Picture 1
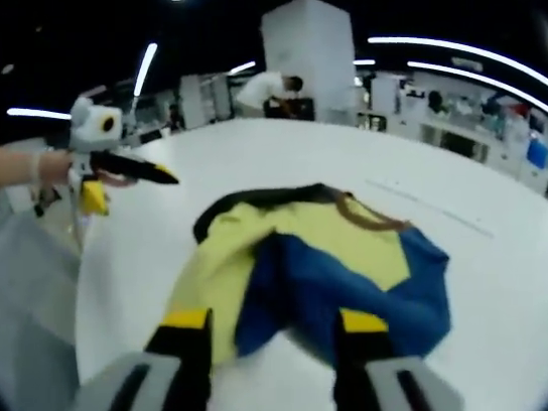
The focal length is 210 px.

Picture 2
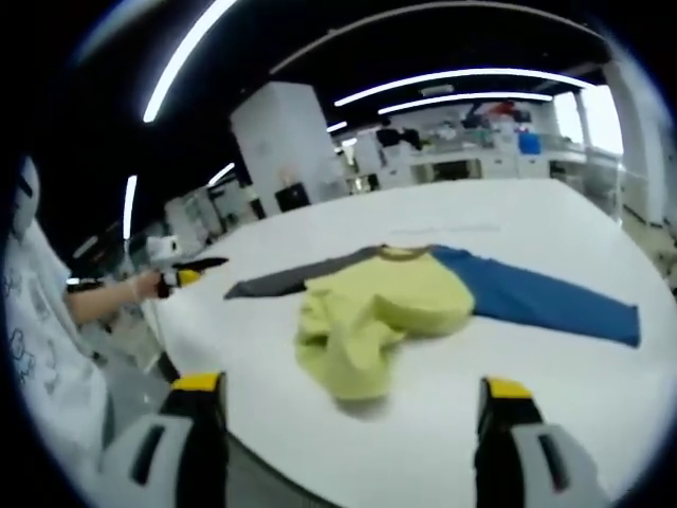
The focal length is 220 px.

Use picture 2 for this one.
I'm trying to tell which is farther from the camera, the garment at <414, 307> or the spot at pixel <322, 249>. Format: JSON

{"answer": "spot at pixel <322, 249>"}

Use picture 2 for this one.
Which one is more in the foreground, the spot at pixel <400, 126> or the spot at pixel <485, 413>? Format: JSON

{"answer": "spot at pixel <485, 413>"}

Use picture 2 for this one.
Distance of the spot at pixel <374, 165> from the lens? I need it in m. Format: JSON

{"answer_m": 2.39}

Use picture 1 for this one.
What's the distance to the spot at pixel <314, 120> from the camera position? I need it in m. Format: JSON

{"answer_m": 2.63}

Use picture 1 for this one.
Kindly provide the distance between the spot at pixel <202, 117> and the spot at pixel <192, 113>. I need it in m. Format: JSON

{"answer_m": 0.32}

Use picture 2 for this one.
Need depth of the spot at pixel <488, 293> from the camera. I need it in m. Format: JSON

{"answer_m": 0.29}

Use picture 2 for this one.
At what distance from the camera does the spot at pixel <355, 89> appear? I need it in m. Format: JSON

{"answer_m": 3.70}

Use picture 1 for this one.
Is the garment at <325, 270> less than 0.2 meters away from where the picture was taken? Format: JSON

{"answer": true}

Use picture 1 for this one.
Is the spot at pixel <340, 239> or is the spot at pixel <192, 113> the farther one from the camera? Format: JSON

{"answer": "spot at pixel <192, 113>"}

